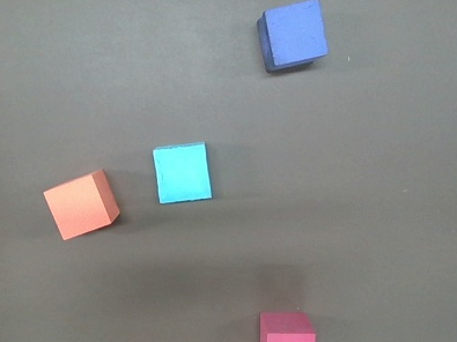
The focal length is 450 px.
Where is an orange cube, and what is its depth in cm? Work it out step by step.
Pixel: (82, 205)
Opposite edges: (53, 216), (113, 193)
Size in the image = sqrt((113 - 53)^2 + (216 - 193)^2) = 64 px
Actual size ≈ 7.5 cm
Depth = focal length * actual size / size in the image = 450 * 7.5 / 64 = 52.7 cm
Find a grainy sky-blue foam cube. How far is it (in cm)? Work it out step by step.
Pixel: (183, 176)
Opposite edges: (178, 145), (186, 200)
Size in the image = sqrt((186 - 178)^2 + (200 - 145)^2) = 56 px
Actual size ≈ 6.2 cm
Depth = focal length * actual size / size in the image = 450 * 6.2 / 56 = 49.8 cm
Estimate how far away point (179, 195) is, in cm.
50.1
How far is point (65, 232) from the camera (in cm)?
50.4
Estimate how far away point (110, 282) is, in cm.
58.3
